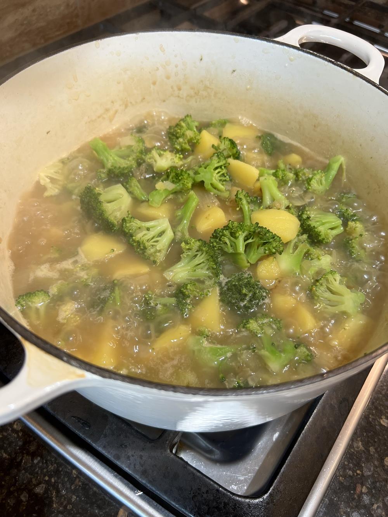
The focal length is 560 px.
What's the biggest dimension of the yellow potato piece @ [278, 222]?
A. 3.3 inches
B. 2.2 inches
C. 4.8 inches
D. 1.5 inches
D.
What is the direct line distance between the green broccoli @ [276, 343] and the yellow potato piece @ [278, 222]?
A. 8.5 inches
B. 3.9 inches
B.
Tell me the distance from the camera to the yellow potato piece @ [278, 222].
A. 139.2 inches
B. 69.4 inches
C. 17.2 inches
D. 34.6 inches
C.
